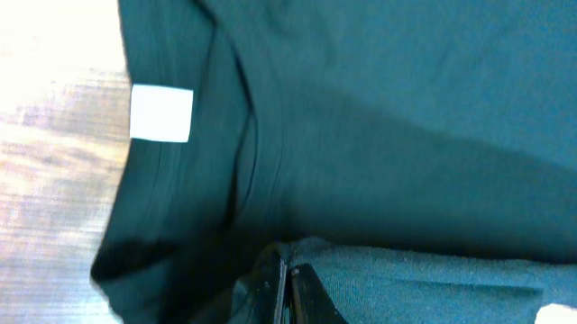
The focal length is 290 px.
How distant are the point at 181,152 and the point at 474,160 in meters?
0.230

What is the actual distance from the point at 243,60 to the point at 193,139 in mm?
58

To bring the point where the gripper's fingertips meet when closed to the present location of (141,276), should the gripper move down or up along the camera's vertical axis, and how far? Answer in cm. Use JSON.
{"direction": "down", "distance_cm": 3.4}

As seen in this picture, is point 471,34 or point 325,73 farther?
point 471,34

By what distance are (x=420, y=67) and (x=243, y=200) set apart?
0.164 meters

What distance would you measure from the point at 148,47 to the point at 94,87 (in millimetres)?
38

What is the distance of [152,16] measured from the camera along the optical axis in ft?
0.544

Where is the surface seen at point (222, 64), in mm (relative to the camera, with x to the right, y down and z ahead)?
(-41, -60, 178)

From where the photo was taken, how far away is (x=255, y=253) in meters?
0.192

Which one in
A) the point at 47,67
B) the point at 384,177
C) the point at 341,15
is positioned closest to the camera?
the point at 47,67

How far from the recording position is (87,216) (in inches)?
6.57

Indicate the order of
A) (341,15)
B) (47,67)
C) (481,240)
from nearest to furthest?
(47,67), (341,15), (481,240)

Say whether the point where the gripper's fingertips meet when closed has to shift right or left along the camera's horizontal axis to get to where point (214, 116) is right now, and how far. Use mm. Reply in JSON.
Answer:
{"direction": "left", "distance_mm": 45}

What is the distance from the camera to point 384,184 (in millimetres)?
223

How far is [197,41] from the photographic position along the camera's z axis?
0.172m

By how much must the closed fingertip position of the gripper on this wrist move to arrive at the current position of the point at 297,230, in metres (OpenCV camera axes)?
(0.006, 0.014, 0.110)

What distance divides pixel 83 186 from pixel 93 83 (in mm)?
59

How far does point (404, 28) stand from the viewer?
0.700 feet

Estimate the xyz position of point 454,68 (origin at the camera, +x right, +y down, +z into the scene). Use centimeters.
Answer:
(13.0, -7.4, 22.8)

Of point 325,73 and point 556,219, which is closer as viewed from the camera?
point 325,73

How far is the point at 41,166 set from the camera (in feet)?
0.519

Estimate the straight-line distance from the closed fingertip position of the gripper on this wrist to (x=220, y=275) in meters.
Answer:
0.105

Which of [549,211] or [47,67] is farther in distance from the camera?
[549,211]

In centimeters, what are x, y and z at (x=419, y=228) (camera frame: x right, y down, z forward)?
(10.4, 5.2, 23.4)

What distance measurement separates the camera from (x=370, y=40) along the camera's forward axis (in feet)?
0.677

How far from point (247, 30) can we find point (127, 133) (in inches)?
3.73

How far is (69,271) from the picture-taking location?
0.547 feet
